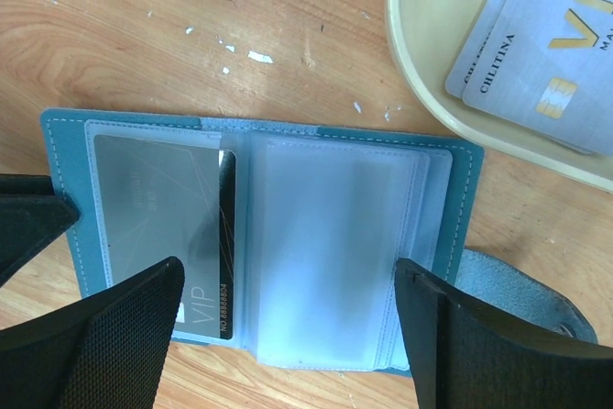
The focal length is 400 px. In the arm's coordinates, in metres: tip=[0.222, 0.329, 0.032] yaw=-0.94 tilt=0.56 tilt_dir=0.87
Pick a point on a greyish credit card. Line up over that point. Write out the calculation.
Greyish credit card: at (166, 182)
Spot straight below the gripper: (290, 265)
Error right in the picture ≈ -0.046 m
Error up in the picture ≈ 0.031 m
Picture right, in the arm's axes = (cos(yaw), sin(yaw)) = (cos(-0.94), sin(-0.94)) = (0.590, -0.808)
Picture up, in the arm's axes = (-sin(yaw), cos(yaw)) = (0.808, 0.590)
Move = error right × picture right + error up × picture up = -0.046 × (0.590, -0.808) + 0.031 × (0.808, 0.590) = (-0.002, 0.055) m
Target = tip + move = (0.222, 0.329) + (-0.002, 0.055) = (0.220, 0.384) m
Length of the move = √((-0.002)² + 0.055²) = 0.055 m
Lined up before the move (within 0.02 m)? 0.055 ≥ 0.02, so no
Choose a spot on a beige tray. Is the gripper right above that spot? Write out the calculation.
Beige tray: at (430, 23)
Spot straight below the gripper: (290, 265)
Error right in the picture ≈ 0.046 m
Error up in the picture ≈ 0.085 m
Picture right, in the arm's axes = (cos(yaw), sin(yaw)) = (cos(-0.94), sin(-0.94)) = (0.590, -0.808)
Picture up, in the arm's axes = (-sin(yaw), cos(yaw)) = (0.808, 0.590)
Move = error right × picture right + error up × picture up = 0.046 × (0.590, -0.808) + 0.085 × (0.808, 0.590) = (0.096, 0.013) m
Target = tip + move = (0.222, 0.329) + (0.096, 0.013) = (0.318, 0.342) m
Length of the move = √(0.096² + 0.013²) = 0.097 m
Lined up (within 0.02 m)? 0.097 ≥ 0.02, so no
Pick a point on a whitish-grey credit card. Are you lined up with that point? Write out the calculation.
Whitish-grey credit card: at (581, 60)
Spot straight below the gripper: (290, 265)
Error right in the picture ≈ 0.091 m
Error up in the picture ≈ 0.074 m
Picture right, in the arm's axes = (cos(yaw), sin(yaw)) = (cos(-0.94), sin(-0.94)) = (0.590, -0.808)
Picture up, in the arm's axes = (-sin(yaw), cos(yaw)) = (0.808, 0.590)
Move = error right × picture right + error up × picture up = 0.091 × (0.590, -0.808) + 0.074 × (0.808, 0.590) = (0.113, -0.030) m
Target = tip + move = (0.222, 0.329) + (0.113, -0.030) = (0.335, 0.299) m
Length of the move = √(0.113² + (-0.030)²) = 0.117 m
Lined up (within 0.02 m)? 0.117 ≥ 0.02, so no
